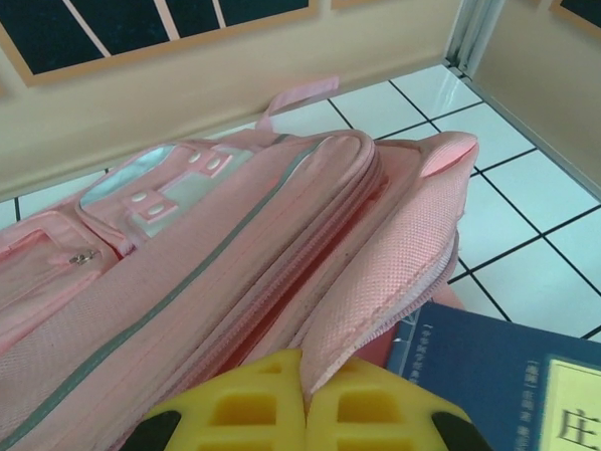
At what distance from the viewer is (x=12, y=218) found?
0.43m

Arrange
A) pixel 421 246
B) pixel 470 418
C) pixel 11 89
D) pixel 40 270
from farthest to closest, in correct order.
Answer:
pixel 11 89 > pixel 40 270 > pixel 470 418 > pixel 421 246

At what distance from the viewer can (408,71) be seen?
59.2 centimetres

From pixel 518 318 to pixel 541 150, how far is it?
24.4 cm

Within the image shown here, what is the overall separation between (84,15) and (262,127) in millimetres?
218

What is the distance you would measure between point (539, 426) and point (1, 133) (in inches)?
20.67

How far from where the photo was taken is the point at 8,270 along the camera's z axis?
0.35 metres

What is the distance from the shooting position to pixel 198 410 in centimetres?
6.5

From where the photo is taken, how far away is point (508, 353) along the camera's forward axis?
9.05 inches

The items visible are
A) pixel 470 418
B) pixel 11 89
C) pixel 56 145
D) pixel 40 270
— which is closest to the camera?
pixel 470 418

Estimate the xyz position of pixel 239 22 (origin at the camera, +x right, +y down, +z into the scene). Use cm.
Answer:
(-6.9, -22.9, 44.4)

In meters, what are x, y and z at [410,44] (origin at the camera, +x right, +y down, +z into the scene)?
(0.164, -0.270, 0.587)

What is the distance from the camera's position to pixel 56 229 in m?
0.37

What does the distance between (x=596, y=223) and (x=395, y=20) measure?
14.10 inches

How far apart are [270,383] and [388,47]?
0.59 meters

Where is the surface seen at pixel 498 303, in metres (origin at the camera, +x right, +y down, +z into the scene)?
(0.189, 0.075, 0.377)

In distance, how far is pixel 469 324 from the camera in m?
0.25

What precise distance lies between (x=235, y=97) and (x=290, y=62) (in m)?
0.09

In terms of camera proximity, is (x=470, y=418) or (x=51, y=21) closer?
(x=470, y=418)

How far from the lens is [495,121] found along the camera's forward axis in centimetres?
52.5

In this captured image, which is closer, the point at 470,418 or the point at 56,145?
the point at 470,418

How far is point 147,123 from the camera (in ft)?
1.58

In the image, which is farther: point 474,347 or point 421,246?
point 474,347
